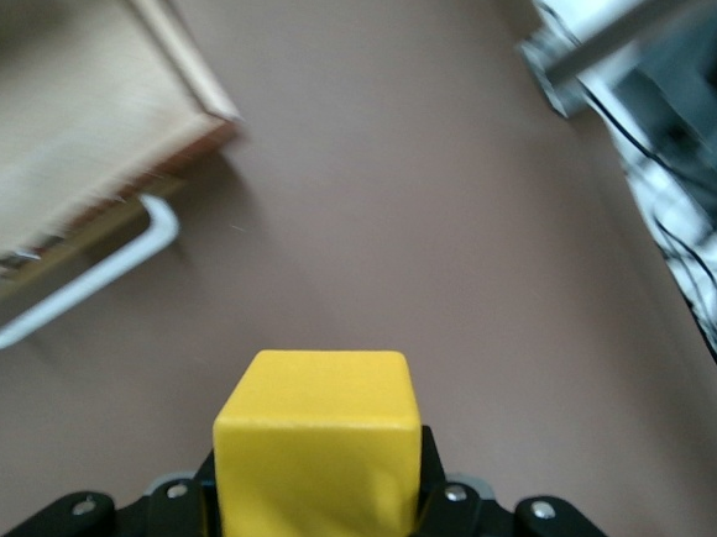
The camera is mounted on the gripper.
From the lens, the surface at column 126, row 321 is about 0.49 meters away.
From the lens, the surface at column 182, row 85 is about 0.37 meters away.
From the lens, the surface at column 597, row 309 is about 0.57 meters away.
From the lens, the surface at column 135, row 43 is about 0.37 meters away.
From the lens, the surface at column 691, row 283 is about 0.57 meters away.
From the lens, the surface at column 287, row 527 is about 0.12 meters away.
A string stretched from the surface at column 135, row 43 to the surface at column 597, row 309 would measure 0.55 meters.
